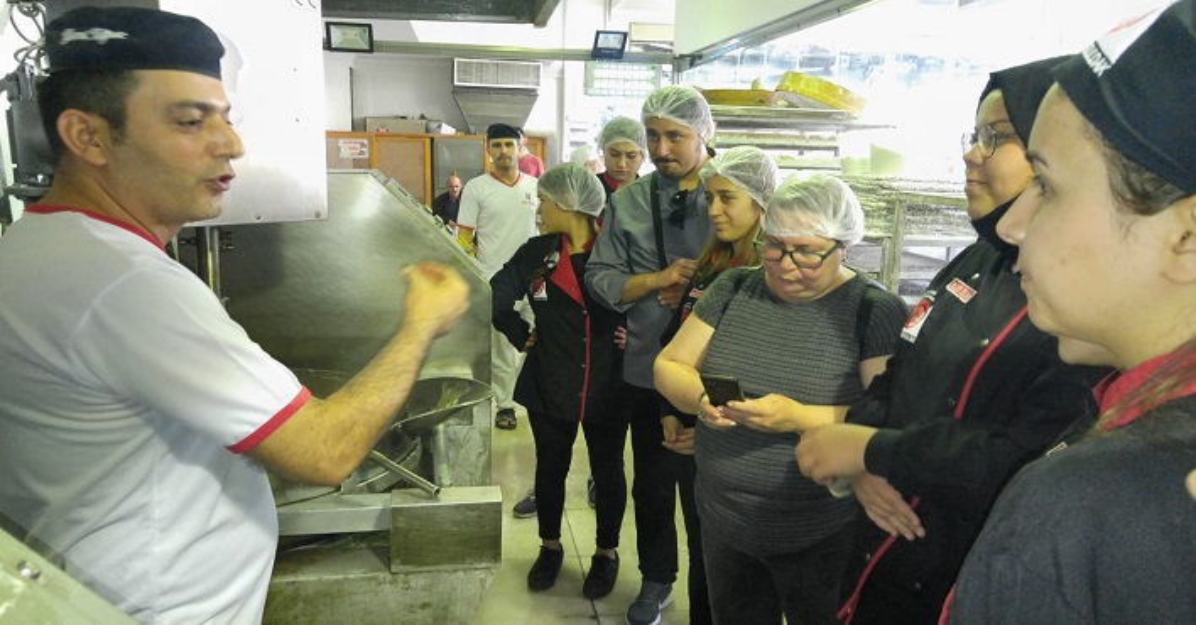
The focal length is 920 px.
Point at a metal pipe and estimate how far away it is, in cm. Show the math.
Pixel: (406, 473)
Opposite edges: (370, 453), (438, 494)
Span in pixels = sqrt((438 - 370)**2 + (494 - 453)**2) = 79 px
Physical span ~ 23.5 cm
Depth = focal length * physical span / span in pixels = 920 * 23.5 / 79 = 273.7 cm
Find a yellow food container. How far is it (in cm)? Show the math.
Pixel: (740, 97)
Opposite edges: (701, 93), (776, 98)
Span in pixels = sqrt((776 - 701)**2 + (98 - 93)**2) = 75 px
Physical span ~ 38.7 cm
Depth = focal length * physical span / span in pixels = 920 * 38.7 / 75 = 474.7 cm
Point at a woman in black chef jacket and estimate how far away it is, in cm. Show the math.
Pixel: (568, 369)
Opposite edges: (551, 169), (585, 595)
Span in pixels = sqrt((585 - 551)**2 + (595 - 169)**2) = 427 px
Physical span ~ 180.9 cm
Depth = focal length * physical span / span in pixels = 920 * 180.9 / 427 = 389.8 cm
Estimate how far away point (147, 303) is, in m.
1.734
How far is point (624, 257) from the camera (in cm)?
364.2
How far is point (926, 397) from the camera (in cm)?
218.7
